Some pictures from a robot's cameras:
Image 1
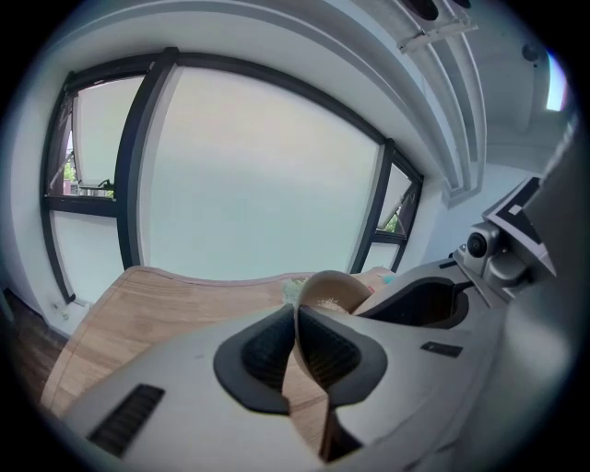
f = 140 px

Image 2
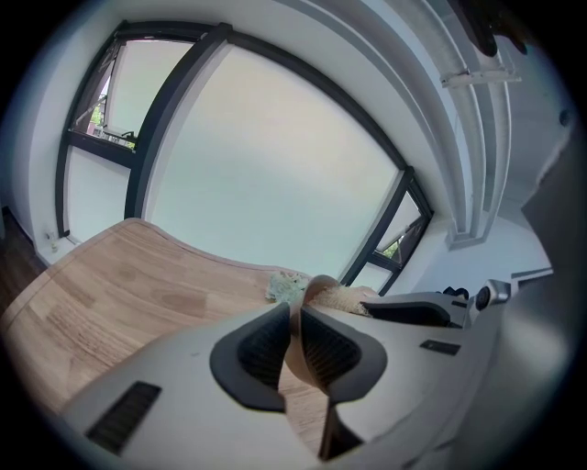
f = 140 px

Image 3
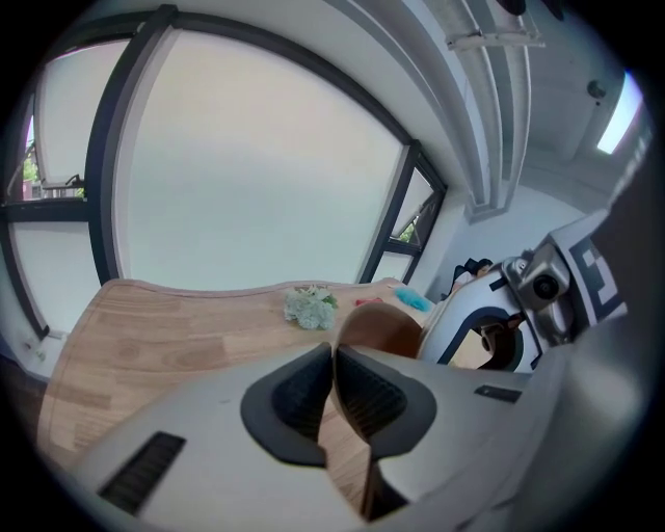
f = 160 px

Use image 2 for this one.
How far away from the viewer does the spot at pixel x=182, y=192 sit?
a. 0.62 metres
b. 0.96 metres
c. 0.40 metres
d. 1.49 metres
a
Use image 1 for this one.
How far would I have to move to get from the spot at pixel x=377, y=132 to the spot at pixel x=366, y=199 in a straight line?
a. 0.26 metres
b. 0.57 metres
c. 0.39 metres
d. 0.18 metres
b
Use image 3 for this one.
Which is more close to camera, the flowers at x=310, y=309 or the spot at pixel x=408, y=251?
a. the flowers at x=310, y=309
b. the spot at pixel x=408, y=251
a
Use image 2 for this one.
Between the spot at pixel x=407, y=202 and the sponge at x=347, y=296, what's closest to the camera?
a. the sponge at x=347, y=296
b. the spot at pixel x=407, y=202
a
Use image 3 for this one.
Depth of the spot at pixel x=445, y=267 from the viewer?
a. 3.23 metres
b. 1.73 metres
b
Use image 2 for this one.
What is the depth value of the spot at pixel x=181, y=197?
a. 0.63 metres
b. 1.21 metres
a
